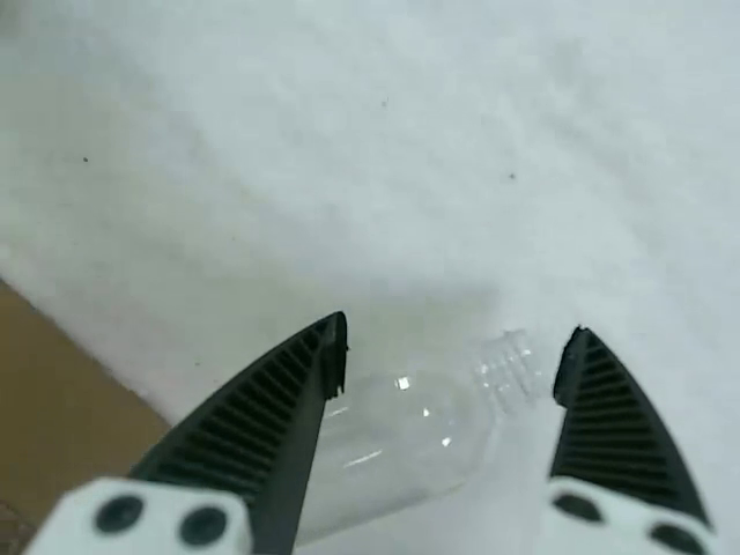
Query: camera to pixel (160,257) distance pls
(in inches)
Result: Roughly 6.3 inches.
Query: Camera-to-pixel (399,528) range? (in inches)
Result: Roughly 7.6 inches.
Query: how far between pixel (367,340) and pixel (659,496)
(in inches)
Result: Roughly 3.9 inches.
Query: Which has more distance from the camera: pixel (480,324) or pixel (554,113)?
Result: Pixel (480,324).
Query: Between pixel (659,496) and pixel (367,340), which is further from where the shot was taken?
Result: Pixel (367,340).
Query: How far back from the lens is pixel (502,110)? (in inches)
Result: Roughly 5.5 inches.
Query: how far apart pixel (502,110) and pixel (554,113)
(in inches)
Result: Roughly 0.5 inches.
